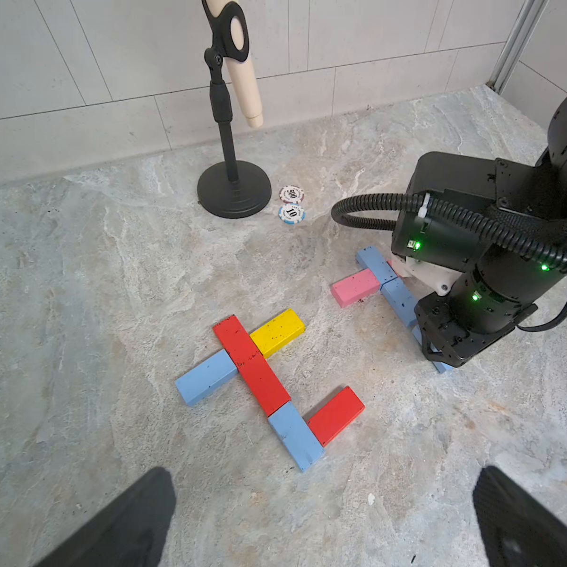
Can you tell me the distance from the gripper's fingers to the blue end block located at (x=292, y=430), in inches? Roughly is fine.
10

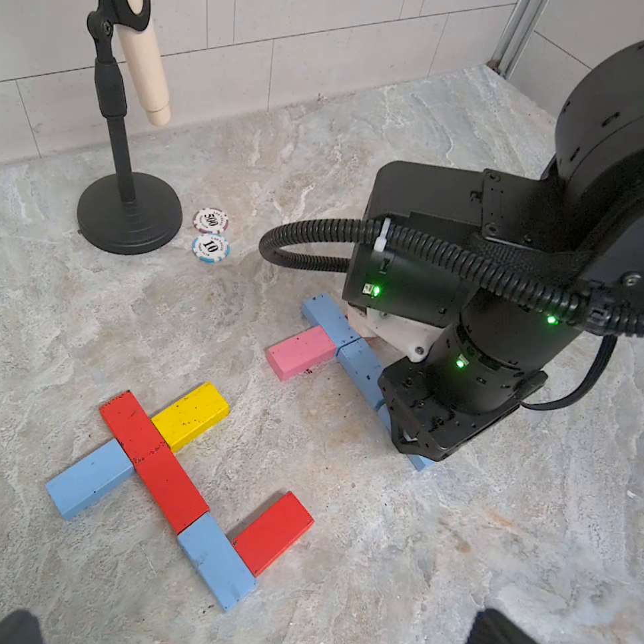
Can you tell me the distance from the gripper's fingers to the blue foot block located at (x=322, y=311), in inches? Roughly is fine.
15

